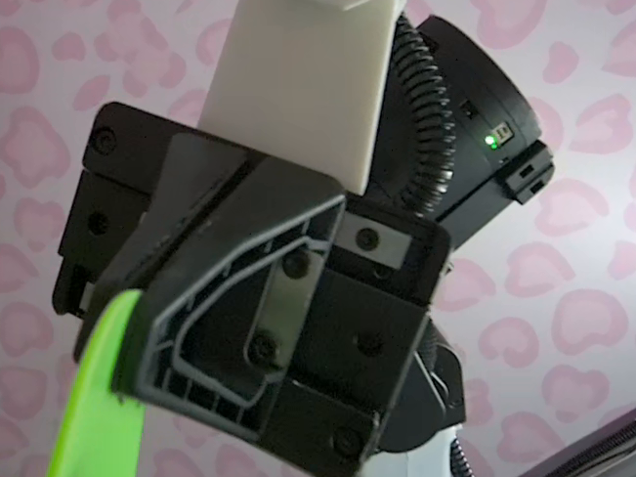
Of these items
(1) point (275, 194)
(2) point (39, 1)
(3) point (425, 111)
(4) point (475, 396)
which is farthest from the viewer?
(4) point (475, 396)

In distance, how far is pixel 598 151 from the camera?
30.74 inches

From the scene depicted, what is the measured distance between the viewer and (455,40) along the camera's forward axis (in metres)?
0.26

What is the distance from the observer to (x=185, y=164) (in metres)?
0.16

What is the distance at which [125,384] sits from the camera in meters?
0.11

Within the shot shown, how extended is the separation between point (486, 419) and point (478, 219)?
23.93 inches

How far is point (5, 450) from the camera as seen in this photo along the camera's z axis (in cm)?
78.8

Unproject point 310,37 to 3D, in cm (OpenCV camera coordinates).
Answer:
(-0.4, -4.9, 17.6)

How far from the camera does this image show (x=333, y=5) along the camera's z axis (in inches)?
6.66

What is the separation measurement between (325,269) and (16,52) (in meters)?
0.61

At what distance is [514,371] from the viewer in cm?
83.2

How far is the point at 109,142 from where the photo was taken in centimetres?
18.1

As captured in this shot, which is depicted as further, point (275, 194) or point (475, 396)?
point (475, 396)

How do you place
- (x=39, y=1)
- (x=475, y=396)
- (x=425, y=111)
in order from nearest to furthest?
(x=425, y=111) → (x=39, y=1) → (x=475, y=396)

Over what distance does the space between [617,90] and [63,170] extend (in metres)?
0.57

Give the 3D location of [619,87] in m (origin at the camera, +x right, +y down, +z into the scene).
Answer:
(0.275, -0.142, 0.767)

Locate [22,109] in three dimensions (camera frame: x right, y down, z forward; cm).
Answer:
(-32.9, -13.6, 67.8)

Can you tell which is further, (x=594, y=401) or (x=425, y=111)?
(x=594, y=401)

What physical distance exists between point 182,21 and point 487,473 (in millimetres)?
592

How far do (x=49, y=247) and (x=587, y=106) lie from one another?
0.58 meters

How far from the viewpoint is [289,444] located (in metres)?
0.18

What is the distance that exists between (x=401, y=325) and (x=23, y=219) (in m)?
0.64

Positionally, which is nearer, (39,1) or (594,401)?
(39,1)
